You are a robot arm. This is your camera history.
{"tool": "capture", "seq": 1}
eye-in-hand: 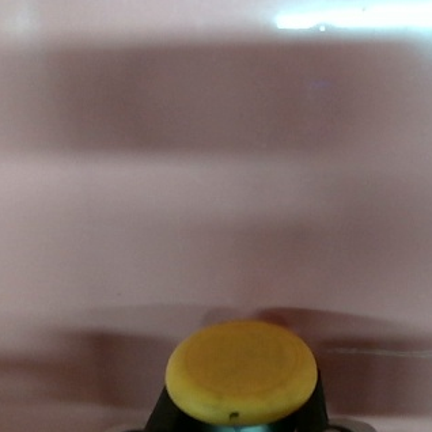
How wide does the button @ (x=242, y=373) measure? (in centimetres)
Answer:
4.0 centimetres
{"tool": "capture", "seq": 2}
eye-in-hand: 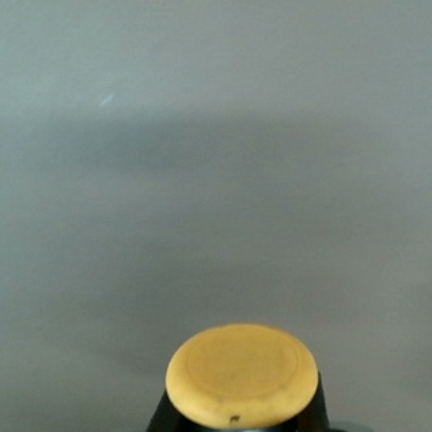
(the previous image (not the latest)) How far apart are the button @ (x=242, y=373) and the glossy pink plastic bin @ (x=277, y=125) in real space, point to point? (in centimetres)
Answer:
6.7 centimetres
